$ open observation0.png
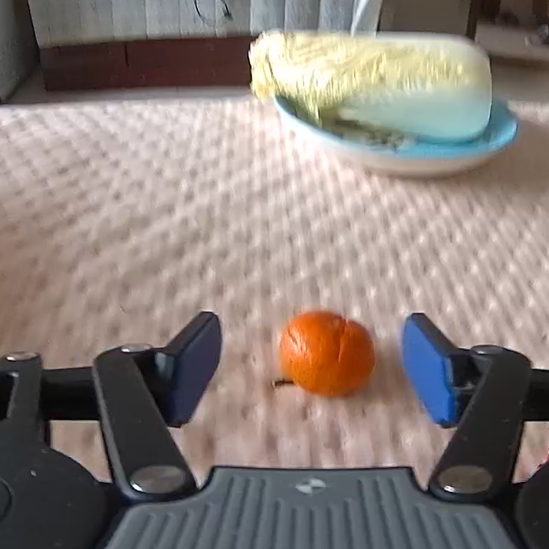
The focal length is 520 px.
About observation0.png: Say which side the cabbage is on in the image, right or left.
Right.
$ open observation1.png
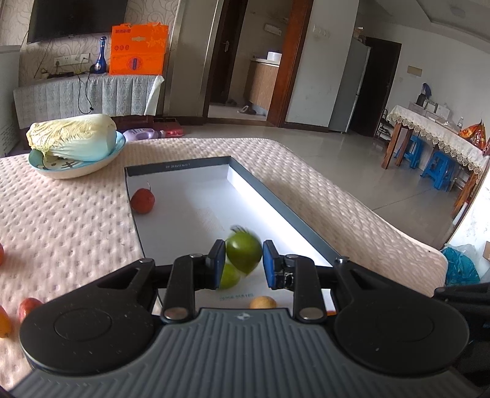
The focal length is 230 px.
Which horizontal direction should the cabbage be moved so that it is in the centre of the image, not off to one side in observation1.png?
Right.
